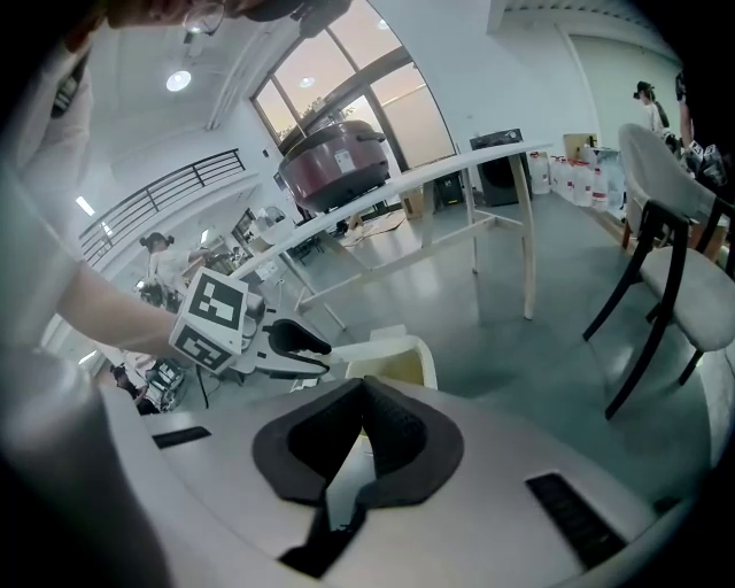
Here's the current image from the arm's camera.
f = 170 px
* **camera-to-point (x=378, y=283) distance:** 1.54 m
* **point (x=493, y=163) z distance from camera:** 1.41 m
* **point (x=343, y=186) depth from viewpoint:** 0.44 m
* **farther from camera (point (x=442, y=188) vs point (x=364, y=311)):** point (x=442, y=188)
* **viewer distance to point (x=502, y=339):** 0.66 m
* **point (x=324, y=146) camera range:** 0.37 m
